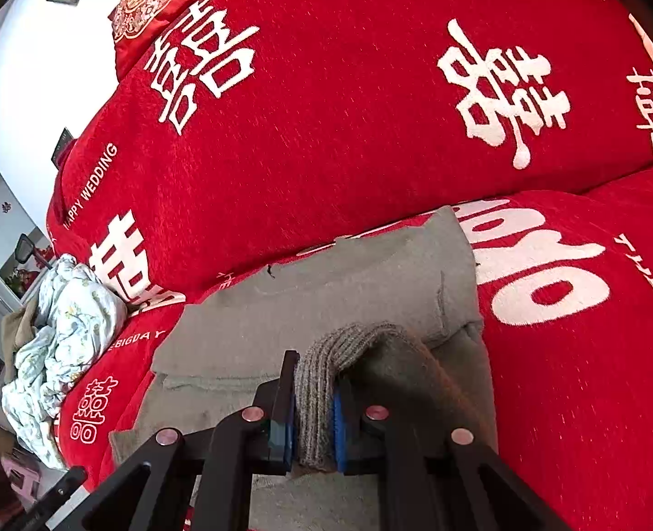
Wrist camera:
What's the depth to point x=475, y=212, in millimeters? about 337 millimeters
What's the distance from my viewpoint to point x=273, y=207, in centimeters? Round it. about 40 centimeters
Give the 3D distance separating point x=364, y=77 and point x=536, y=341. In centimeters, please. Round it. about 34 centimeters
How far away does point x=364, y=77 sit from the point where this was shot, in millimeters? about 295 millimeters
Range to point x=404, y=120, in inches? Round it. about 12 inches
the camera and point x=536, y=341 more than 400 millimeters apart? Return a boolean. false
